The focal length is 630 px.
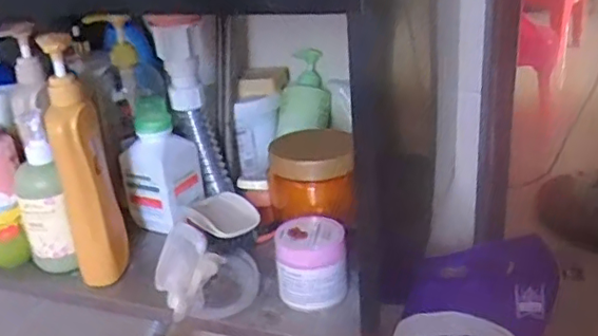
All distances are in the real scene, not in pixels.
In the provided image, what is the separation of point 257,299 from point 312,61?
0.434 m

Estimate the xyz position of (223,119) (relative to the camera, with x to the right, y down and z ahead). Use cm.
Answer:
(-10.3, -6.5, 85.2)

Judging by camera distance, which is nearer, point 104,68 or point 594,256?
point 104,68

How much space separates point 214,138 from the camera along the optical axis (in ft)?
2.722

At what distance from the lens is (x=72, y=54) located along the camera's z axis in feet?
2.986

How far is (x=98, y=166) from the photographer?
66.9cm

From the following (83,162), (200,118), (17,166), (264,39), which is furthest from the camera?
(264,39)

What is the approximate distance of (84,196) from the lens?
2.158 ft

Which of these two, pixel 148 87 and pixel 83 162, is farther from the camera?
pixel 148 87

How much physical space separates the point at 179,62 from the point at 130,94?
115 millimetres

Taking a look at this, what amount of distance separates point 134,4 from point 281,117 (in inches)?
10.14

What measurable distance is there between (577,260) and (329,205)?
3.220 ft

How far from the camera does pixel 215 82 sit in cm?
82.2

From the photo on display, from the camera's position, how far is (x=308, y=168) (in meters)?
0.657

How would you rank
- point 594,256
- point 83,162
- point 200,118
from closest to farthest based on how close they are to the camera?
point 83,162 < point 200,118 < point 594,256

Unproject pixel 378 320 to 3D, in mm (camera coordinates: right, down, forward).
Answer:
(114, 219, 907)

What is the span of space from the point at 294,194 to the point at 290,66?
333 mm

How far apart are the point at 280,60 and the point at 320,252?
0.452 m

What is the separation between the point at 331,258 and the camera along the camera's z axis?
605 mm

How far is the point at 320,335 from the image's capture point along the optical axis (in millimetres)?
601

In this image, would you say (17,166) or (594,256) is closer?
(17,166)

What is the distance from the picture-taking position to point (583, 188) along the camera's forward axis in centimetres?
181.3

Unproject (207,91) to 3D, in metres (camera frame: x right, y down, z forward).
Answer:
(-0.117, -0.097, 0.804)
